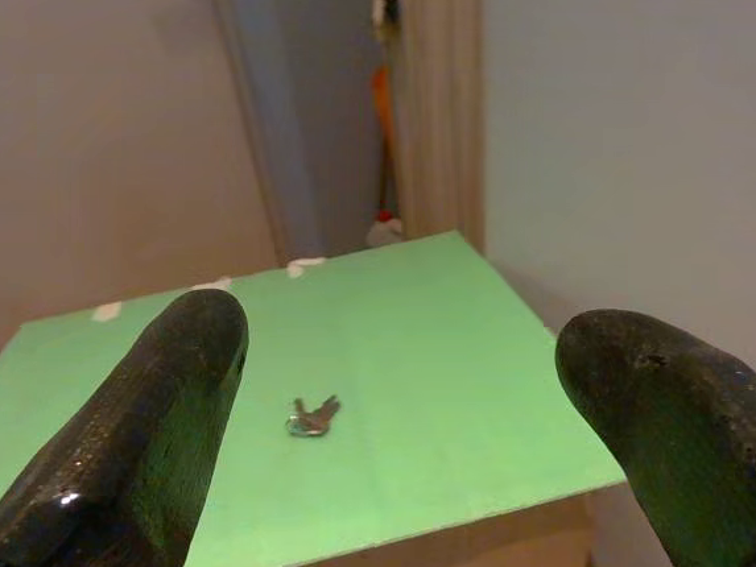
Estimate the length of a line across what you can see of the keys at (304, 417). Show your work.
Actual size ≈ 4.0 cm
Edge pixels: (286, 419), (334, 415)
Size in pixels = √((334 - 286)² + (419 - 415)²) = 48 px
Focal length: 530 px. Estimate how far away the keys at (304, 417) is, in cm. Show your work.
Depth = focal length × actual size / size in pixels = 530 × 4.0 / 48 = 44.2 cm
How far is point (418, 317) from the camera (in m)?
0.54
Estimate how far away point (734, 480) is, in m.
0.06
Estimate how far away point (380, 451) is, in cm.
38.9
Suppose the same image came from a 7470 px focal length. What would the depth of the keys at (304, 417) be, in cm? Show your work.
Depth = focal length × actual size / size in pixels = 7470 × 4.0 / 48 = 622.5 cm
